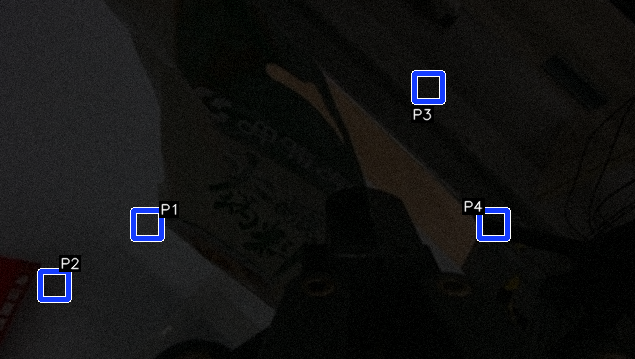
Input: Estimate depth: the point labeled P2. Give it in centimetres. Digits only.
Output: 27.6
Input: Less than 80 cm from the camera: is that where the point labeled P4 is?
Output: No.
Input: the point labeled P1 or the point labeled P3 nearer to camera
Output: point labeled P1
